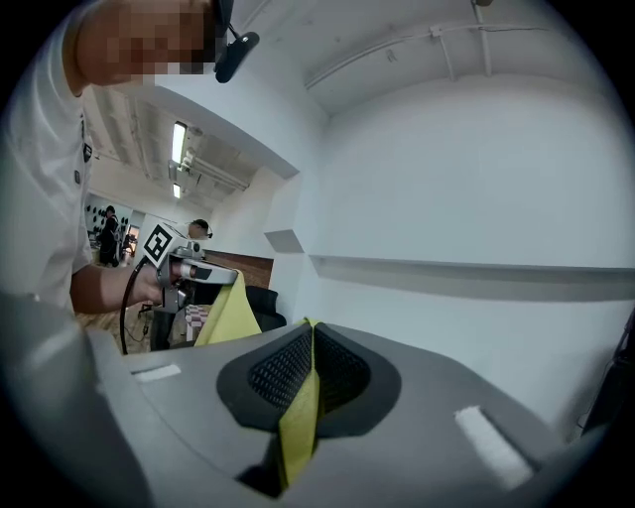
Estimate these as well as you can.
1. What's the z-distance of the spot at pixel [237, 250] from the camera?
225.9 cm.
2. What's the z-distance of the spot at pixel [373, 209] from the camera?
85.3 cm.
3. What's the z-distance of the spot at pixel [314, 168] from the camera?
118.0 cm.
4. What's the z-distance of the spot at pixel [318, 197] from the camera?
120.1 cm.
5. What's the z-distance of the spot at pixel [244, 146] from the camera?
91.5 cm.
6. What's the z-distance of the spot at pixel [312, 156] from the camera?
124.2 cm.
